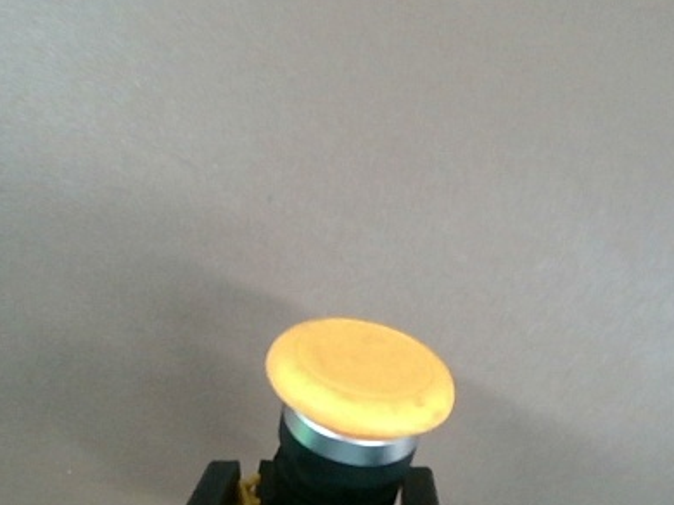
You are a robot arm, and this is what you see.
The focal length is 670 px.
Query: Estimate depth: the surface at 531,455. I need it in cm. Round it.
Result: Its depth is about 24 centimetres.
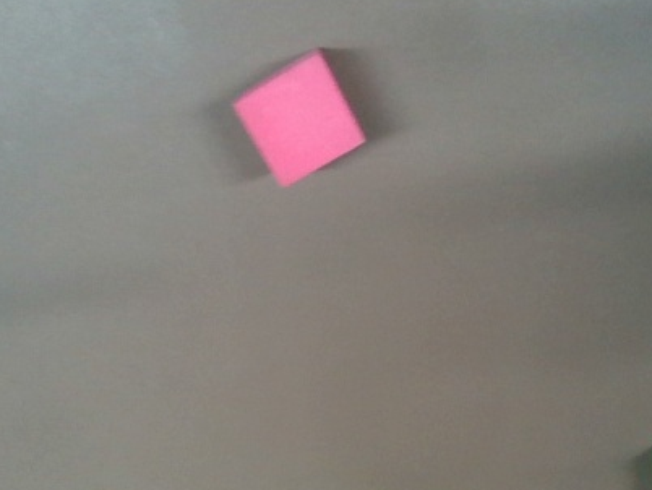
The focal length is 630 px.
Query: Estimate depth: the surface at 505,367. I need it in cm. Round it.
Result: Its depth is about 52 centimetres.
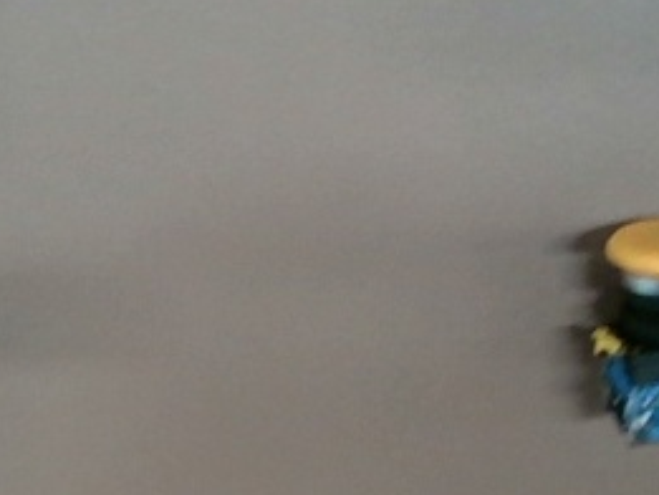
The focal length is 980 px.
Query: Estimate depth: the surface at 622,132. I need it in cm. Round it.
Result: Its depth is about 35 centimetres.
